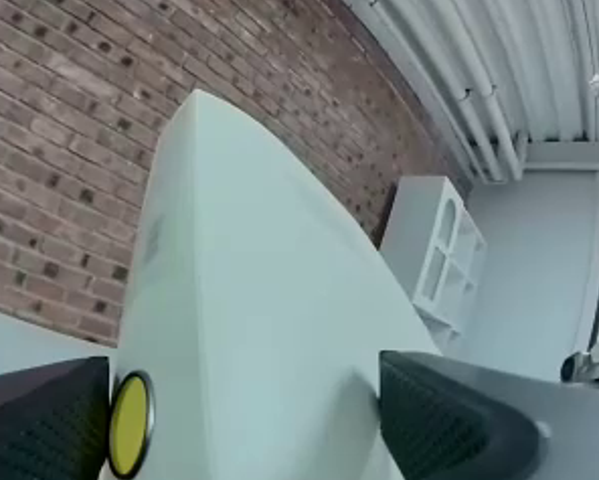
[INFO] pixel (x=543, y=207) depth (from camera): 2.094 m.
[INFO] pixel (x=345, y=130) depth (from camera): 1.402 m.
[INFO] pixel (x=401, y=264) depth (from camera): 1.482 m.
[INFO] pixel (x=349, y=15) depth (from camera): 1.353 m.
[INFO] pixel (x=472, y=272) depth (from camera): 2.023 m.
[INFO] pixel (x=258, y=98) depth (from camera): 1.068 m.
